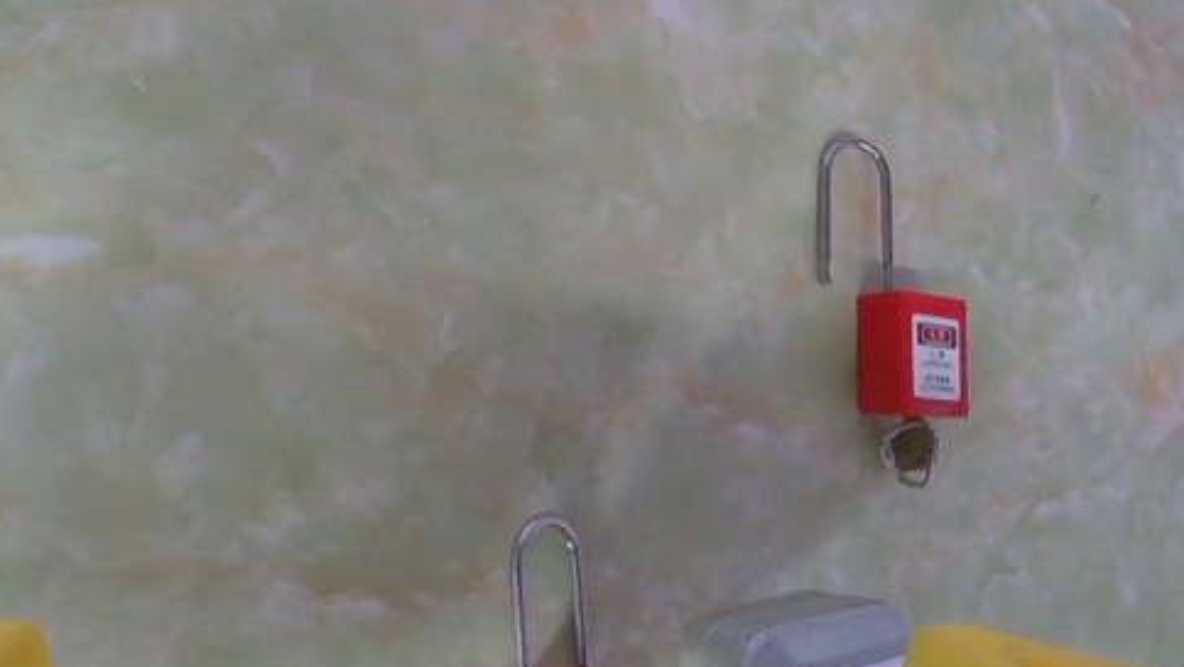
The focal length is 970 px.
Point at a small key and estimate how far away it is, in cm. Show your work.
Position in the image: (910, 449)
Edge pixels: (901, 484), (916, 423)
Apparent size = sqrt((916 - 901)**2 + (484 - 423)**2) = 63 px
Physical size ~ 2.4 cm
Depth = focal length * physical size / apparent size = 970 * 2.4 / 63 = 37.0 cm
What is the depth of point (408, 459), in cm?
27.1
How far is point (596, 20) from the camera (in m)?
0.31
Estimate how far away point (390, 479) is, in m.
0.27
